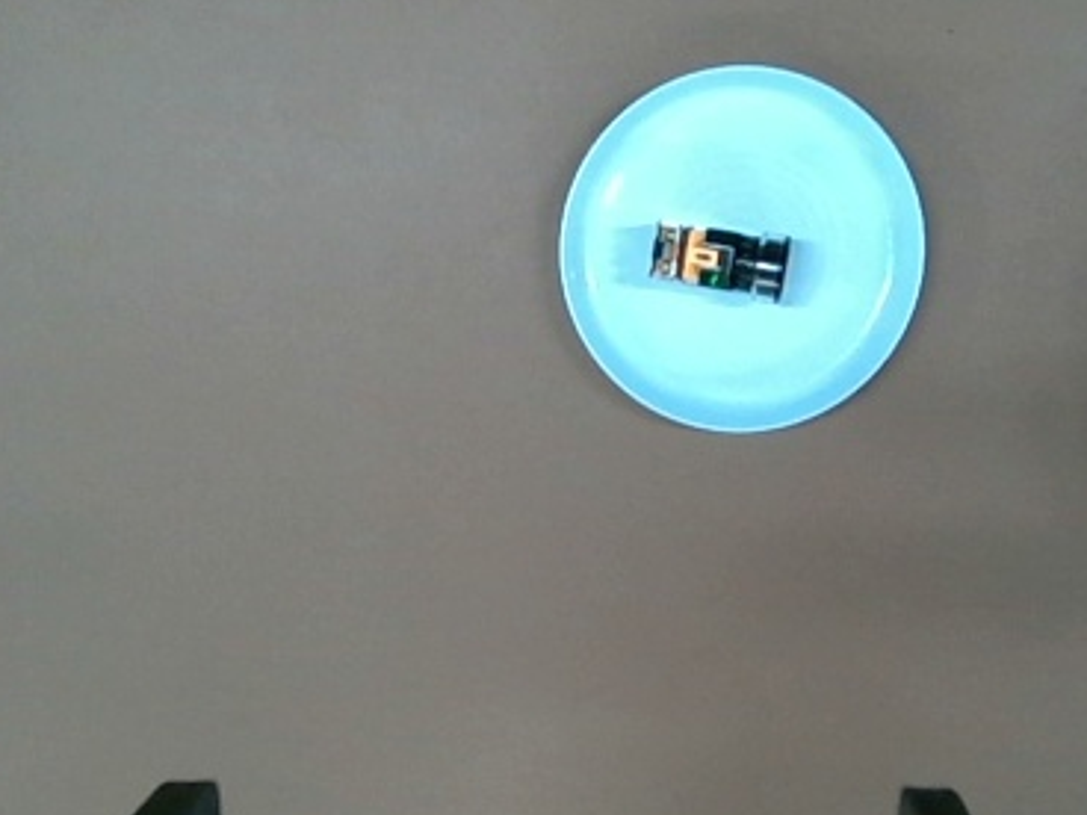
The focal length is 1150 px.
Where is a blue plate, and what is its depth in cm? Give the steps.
Pixel: (757, 152)
Opposite edges: (742, 66), (742, 429)
Size in the image = 429 - 66 = 363 px
Real size ≈ 18.5 cm
Depth = focal length × real size / size in the image = 1150 × 18.5 / 363 = 58.6 cm
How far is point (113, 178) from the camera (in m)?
0.610
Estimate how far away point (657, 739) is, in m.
0.645
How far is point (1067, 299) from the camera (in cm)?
59.8
